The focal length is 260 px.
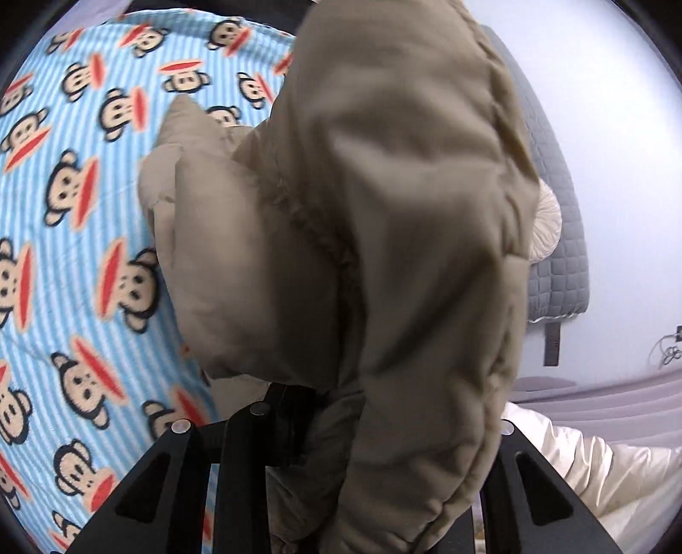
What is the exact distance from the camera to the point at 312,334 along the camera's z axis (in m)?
0.072

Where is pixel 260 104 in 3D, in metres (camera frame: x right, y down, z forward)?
(-0.124, -0.268, 0.332)

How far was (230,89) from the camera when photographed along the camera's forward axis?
0.953 feet

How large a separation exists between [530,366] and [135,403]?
4.943 ft

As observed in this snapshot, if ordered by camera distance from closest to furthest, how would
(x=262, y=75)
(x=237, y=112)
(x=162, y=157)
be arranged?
(x=162, y=157)
(x=237, y=112)
(x=262, y=75)

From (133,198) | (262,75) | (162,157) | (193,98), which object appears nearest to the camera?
(162,157)

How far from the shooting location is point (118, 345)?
16.8 cm

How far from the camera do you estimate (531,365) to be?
1045 mm

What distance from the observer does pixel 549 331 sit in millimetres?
964

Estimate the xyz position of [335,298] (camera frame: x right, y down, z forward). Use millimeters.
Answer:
(-2, 6, 70)

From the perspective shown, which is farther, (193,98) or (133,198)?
(193,98)

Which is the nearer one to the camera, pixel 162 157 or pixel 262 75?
pixel 162 157

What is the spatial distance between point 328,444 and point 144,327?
0.695 ft

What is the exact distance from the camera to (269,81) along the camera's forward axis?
348 mm

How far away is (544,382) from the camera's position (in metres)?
0.972

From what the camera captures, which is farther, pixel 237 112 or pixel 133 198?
pixel 237 112

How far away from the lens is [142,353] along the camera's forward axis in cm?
18.4

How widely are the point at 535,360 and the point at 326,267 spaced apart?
4.717 feet

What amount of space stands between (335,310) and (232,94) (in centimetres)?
38.9

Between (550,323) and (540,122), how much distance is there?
0.905 metres

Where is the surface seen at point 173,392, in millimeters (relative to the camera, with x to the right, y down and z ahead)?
(-162, 108, 200)

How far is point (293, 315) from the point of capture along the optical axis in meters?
0.072

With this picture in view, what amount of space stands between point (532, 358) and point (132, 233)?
1.515m
